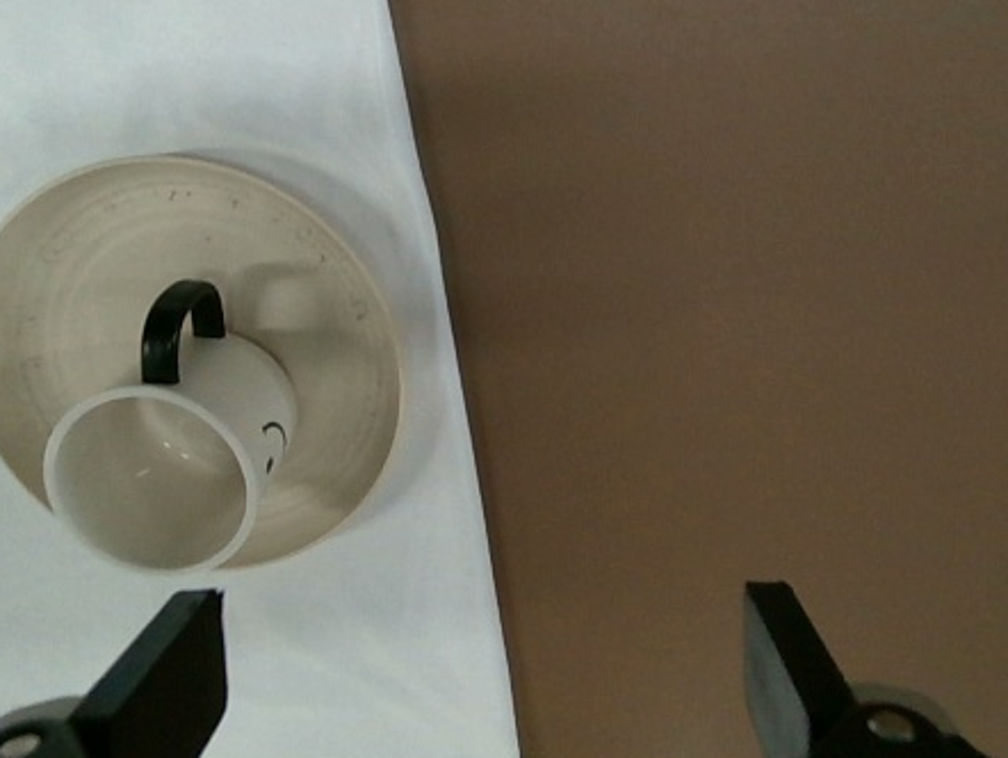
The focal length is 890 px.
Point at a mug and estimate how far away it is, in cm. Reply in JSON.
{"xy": [160, 464], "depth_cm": 48.1}
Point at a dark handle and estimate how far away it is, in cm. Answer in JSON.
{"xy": [190, 297], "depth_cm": 40.7}
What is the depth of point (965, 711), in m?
0.529
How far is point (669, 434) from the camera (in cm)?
48.0
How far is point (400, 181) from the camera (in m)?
0.438
